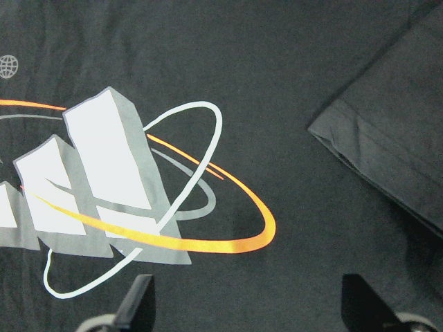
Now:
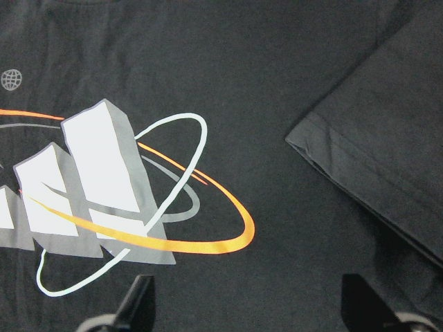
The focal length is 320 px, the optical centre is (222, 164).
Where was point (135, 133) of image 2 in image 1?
[143, 124]
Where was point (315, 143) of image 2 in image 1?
[342, 133]
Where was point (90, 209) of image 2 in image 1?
[97, 207]
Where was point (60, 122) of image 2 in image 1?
[62, 112]
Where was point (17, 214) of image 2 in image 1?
[20, 212]
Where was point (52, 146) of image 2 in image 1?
[54, 139]
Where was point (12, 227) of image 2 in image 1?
[15, 225]
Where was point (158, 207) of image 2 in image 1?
[170, 203]
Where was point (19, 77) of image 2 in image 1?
[15, 63]
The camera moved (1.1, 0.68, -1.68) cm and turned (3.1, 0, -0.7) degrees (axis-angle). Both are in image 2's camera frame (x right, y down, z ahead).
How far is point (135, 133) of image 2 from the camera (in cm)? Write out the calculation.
In image 1: (143, 124)
Lens distortion: small
Without the rotation = (143, 124) rotated by (-3.1, 0, 0.7) degrees = (144, 141)
Disparity in x = 144 - 135 = 9 px, too small to triangulate
Estimated depth ≈ 23.6 cm
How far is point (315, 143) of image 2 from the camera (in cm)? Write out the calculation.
In image 1: (342, 133)
Lens distortion: small
Without the rotation = (342, 133) rotated by (-3.1, 0, 0.7) degrees = (342, 152)
Disparity in x = 342 - 315 = 27 px
Pixels from centre = 342 - 222 = 120 px
Depth = (focal length × move right - pixels from centre × move ahead) / disparity = (320 × 1.1 - 120 × (-1.68)) / 27 = (352 - (-201.6)) / 27 = 553.6 / 27 = 20.5 cm
